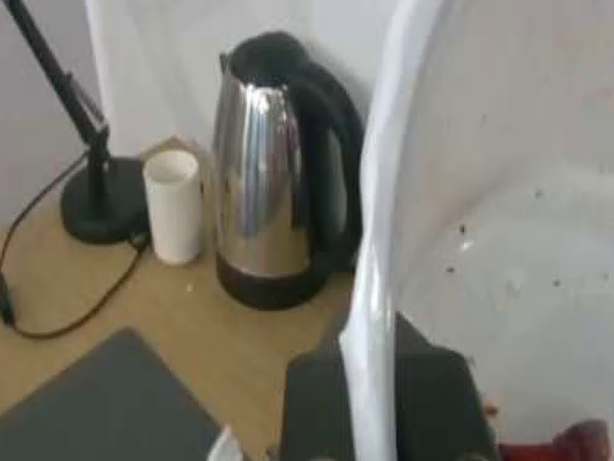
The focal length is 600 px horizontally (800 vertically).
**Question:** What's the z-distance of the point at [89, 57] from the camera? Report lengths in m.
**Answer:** 1.219 m

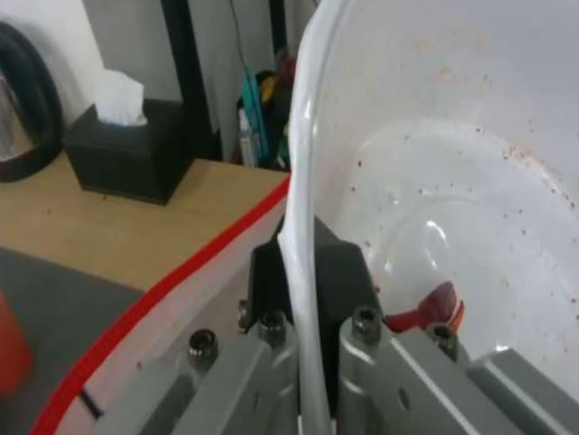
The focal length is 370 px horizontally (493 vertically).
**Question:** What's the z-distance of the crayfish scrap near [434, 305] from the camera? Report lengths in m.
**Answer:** 0.189 m

